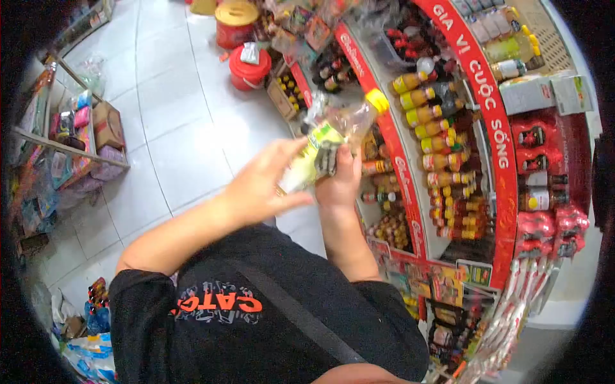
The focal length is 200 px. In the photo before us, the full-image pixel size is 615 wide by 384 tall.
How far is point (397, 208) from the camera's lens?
1043 millimetres

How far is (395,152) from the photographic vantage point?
2.144 ft

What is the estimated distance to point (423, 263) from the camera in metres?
0.684

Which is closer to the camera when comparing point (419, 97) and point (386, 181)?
point (419, 97)

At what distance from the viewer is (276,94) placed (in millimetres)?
1185

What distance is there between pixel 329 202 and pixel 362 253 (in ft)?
0.396

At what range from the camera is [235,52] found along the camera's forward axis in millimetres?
1046

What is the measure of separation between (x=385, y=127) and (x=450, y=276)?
644 millimetres

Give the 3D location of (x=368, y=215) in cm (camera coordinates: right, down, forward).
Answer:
(31.9, 17.6, 100.8)

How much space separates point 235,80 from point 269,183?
121.8 cm

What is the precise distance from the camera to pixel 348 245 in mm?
311

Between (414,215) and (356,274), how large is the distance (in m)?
0.468

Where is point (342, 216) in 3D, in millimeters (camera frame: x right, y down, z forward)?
(52, 51, 292)

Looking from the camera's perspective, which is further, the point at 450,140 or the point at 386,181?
the point at 386,181

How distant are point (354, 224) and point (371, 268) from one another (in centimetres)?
12.8

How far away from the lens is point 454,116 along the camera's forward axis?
531mm

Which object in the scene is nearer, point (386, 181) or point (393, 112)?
point (393, 112)

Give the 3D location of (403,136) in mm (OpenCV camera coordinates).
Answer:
(328, -162, 614)

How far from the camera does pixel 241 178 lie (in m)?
0.242

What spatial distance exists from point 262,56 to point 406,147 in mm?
1086

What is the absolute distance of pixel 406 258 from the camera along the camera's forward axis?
2.511 ft
